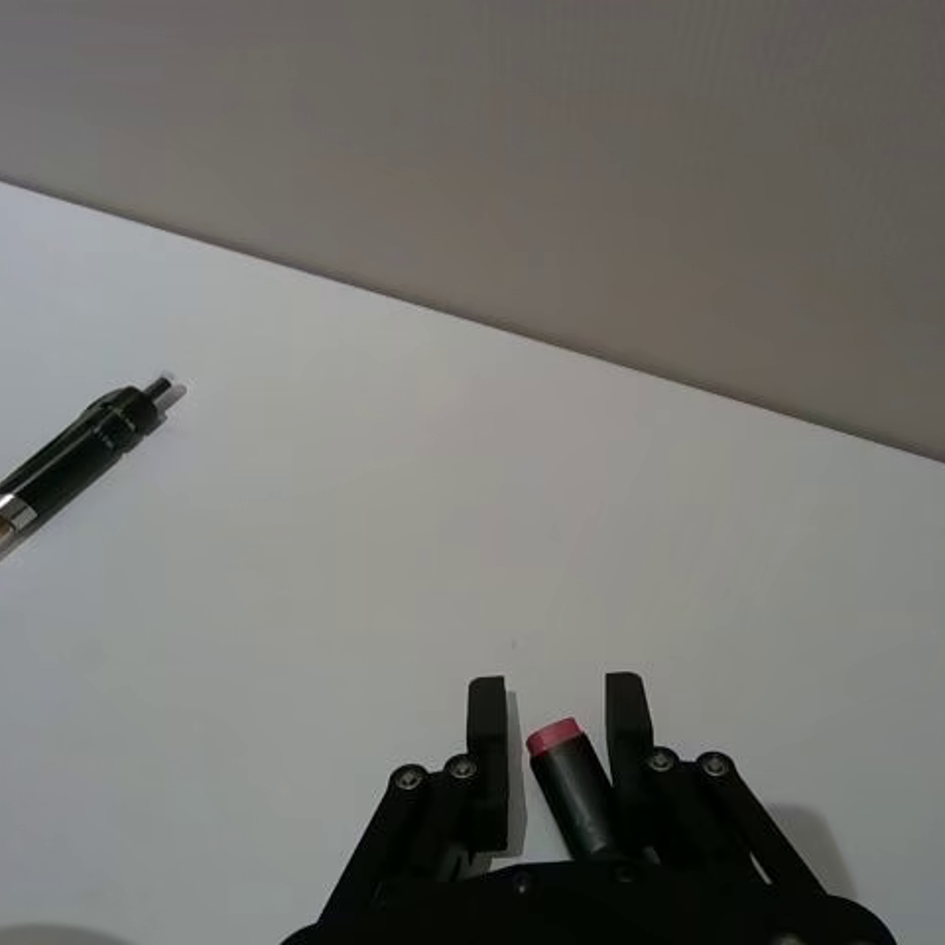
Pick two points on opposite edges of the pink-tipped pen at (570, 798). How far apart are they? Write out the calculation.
True span ≈ 1.3 cm
Endpoints: (550, 807), (607, 782)
Span in pixels = √((607 − 550)² + (807 − 782)²) = 62 px
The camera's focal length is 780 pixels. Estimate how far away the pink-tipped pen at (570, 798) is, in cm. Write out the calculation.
Distance from the camera = focal length × true span ÷ span in pixels = 780 × 1.3 ÷ 62 = 16.4 cm
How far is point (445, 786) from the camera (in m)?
0.144
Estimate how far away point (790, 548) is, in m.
0.233
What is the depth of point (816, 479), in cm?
24.2
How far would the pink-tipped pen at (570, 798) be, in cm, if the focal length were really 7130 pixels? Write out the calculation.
Distance from the camera = focal length × true span ÷ span in pixels = 7130 × 1.3 ÷ 62 = 149.5 cm
